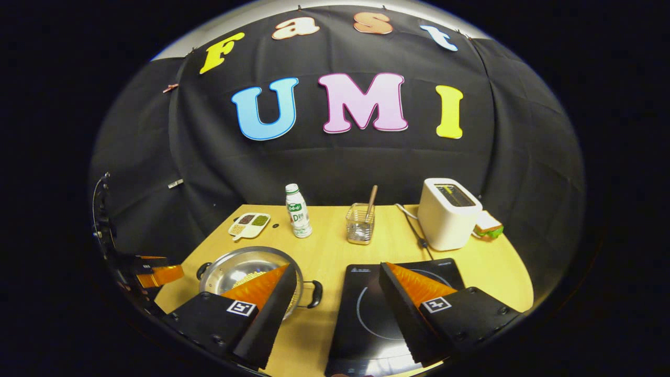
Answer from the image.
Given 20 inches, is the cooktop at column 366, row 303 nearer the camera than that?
Yes.
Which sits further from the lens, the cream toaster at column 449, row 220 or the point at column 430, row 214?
The point at column 430, row 214.
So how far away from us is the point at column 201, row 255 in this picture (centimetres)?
Approx. 43.5 centimetres.
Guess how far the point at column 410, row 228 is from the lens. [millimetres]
Approx. 544 millimetres.
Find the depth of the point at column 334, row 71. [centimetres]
Approx. 56.8 centimetres.
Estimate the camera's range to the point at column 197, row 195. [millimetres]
Approx. 728 millimetres.
